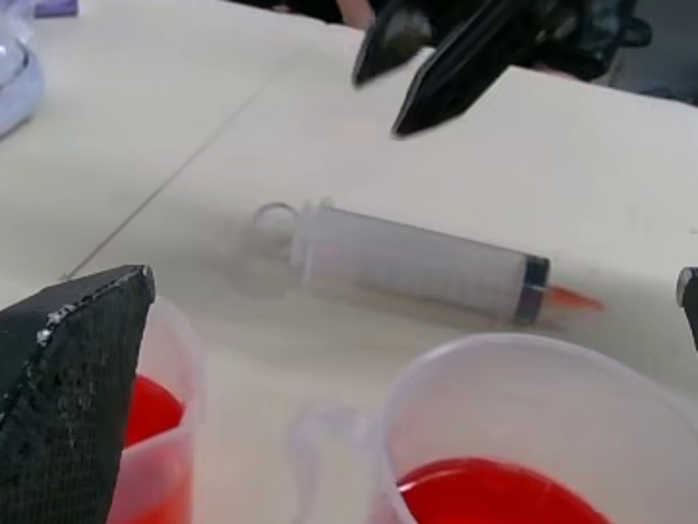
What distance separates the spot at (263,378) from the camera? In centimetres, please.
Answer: ~33.5 centimetres.
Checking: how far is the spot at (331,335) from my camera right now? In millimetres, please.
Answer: ~364 millimetres.
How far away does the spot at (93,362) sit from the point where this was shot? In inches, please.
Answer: ~3.2 inches.
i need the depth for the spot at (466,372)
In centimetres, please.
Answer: ~23.0 centimetres.
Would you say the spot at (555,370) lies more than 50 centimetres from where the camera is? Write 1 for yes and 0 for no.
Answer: 0
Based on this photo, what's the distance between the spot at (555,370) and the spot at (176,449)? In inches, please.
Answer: ~4.4 inches.
